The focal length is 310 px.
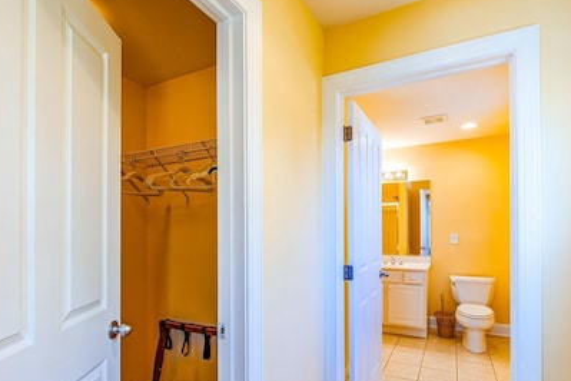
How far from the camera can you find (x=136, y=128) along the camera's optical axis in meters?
2.41

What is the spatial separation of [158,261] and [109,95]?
4.68ft

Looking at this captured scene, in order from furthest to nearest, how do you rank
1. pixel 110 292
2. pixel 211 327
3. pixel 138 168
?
pixel 138 168 → pixel 211 327 → pixel 110 292

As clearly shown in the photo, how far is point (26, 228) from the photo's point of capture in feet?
2.59

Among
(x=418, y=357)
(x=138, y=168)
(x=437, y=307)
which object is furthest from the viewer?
(x=437, y=307)

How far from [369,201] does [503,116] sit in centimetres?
193

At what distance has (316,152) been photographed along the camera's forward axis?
175 cm

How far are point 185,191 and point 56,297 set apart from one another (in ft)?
4.25

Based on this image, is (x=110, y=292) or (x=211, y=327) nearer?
(x=110, y=292)

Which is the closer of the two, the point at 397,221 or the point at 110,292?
the point at 110,292

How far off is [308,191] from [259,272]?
61 cm

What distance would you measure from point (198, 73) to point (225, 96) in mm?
1271

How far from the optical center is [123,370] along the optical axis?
2.09 m

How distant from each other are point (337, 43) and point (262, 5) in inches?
26.5

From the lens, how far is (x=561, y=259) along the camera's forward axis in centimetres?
122

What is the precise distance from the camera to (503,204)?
139 inches

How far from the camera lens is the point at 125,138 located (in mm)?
2289

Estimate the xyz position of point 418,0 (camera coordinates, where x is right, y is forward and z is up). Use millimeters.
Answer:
(674, 1648, 924)

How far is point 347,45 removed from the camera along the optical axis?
1836 mm

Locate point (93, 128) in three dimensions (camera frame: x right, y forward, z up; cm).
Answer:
(-63, 110, 19)

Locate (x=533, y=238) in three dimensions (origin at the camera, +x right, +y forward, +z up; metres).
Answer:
(1.06, 1.26, -0.21)

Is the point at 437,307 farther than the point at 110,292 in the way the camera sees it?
Yes

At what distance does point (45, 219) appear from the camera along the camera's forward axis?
854 mm
